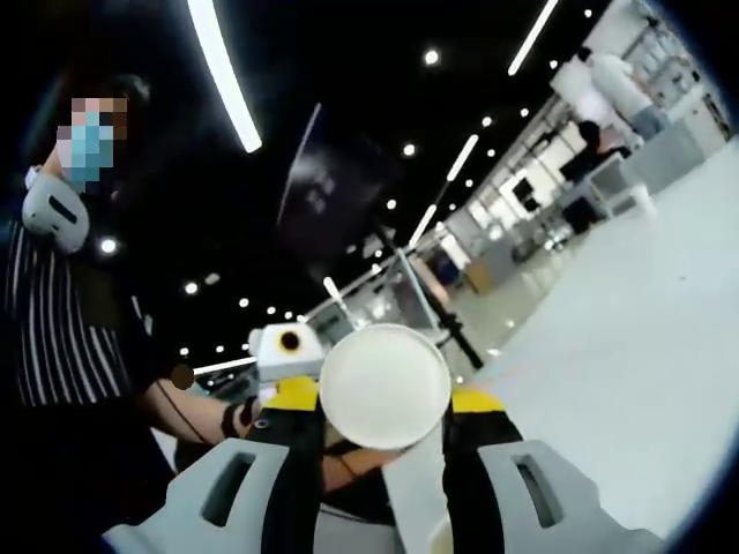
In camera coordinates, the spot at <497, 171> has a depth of 4.89 m.
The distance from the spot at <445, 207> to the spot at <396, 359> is 6.13 m.
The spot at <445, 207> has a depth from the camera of 5.74 m.
